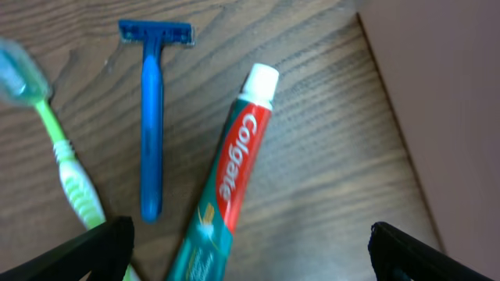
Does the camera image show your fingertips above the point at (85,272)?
yes
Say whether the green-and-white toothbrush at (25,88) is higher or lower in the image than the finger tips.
higher
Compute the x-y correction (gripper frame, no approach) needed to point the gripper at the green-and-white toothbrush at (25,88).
12 centimetres left; 4 centimetres up
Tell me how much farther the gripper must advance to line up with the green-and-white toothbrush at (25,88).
6 centimetres
